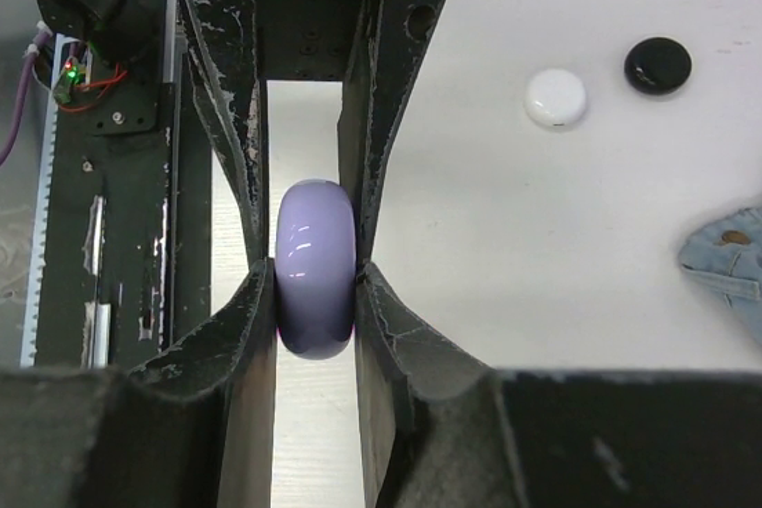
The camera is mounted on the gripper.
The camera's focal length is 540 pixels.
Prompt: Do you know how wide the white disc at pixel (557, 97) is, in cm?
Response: 5

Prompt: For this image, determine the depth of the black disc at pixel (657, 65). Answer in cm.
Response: 43

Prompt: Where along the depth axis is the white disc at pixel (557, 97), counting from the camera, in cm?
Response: 44

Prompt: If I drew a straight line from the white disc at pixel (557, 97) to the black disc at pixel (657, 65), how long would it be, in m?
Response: 0.08

